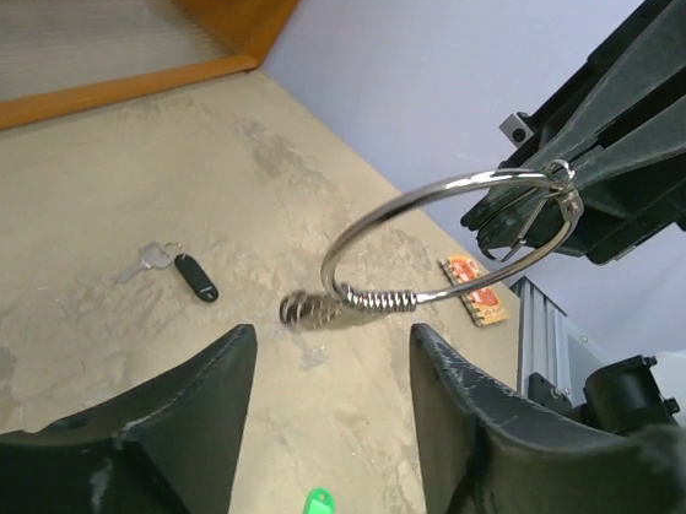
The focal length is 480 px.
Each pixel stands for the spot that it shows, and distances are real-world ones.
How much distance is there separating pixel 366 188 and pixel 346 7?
237mm

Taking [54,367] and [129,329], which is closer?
[54,367]

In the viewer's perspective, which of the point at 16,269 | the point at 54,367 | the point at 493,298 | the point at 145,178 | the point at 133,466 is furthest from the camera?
the point at 493,298

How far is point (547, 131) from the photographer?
0.19 metres

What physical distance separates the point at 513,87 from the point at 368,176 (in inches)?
8.76

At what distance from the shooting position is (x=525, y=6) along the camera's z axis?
1.833ft

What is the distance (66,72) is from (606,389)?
23.57 inches

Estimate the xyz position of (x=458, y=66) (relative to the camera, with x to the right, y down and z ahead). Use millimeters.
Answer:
(151, -248, 615)

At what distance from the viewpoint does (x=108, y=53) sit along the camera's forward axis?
50.0 cm

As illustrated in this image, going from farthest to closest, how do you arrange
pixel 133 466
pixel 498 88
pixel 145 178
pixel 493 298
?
pixel 493 298
pixel 498 88
pixel 145 178
pixel 133 466

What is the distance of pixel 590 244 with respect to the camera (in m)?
0.19

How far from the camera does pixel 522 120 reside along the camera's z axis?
0.22 meters

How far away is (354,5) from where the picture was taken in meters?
0.62

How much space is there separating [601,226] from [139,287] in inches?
12.35

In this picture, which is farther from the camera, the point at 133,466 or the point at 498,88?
the point at 498,88

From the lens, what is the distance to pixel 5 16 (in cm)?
44.4

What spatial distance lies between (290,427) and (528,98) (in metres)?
0.50

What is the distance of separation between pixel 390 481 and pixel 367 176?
0.41 m

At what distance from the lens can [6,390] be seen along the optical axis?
27.6 cm

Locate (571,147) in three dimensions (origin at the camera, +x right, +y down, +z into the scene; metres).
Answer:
(0.073, -0.035, 0.148)

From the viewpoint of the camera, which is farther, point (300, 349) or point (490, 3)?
point (490, 3)

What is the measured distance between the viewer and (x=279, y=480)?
339 mm

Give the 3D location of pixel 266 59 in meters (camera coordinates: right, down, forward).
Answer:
(-0.111, -0.288, 0.695)
